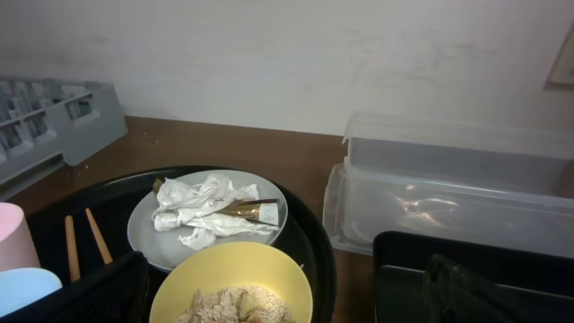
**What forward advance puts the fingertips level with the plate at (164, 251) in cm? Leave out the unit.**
18.0

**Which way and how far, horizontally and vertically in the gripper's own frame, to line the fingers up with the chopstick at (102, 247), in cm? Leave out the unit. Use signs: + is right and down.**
[-20.6, 15.3]

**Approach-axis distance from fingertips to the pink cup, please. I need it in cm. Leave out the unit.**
11.3

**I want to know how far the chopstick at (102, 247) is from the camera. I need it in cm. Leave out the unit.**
32.6

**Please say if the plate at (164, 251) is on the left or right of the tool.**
left

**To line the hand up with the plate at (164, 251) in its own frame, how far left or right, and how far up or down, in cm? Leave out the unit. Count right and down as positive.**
[-13.5, 15.5]

